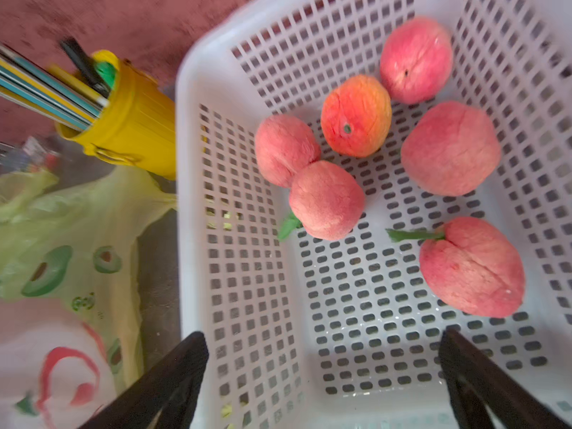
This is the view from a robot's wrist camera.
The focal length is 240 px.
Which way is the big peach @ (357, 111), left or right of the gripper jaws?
The answer is right.

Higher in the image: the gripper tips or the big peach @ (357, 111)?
In the image, the big peach @ (357, 111) appears higher than the gripper tips.

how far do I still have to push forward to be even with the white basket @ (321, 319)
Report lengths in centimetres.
Around 10.0 cm forward.

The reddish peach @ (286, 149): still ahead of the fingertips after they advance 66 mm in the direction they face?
yes

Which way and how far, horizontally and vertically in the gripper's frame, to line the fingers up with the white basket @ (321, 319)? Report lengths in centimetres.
Aligning the claw with the white basket @ (321, 319) in gripper coordinates takes 0.1 cm right and 10.2 cm down.

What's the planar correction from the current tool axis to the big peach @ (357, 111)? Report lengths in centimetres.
In the tool frame, pointing the fingers straight at the big peach @ (357, 111) calls for a shift of 3.0 cm right and 6.7 cm up.

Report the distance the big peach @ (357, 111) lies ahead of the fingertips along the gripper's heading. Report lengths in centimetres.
That'd be 14.9 cm.

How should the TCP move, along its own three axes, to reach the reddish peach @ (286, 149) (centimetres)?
You'd move 3.2 cm left, 3.6 cm up and 15.7 cm forward.

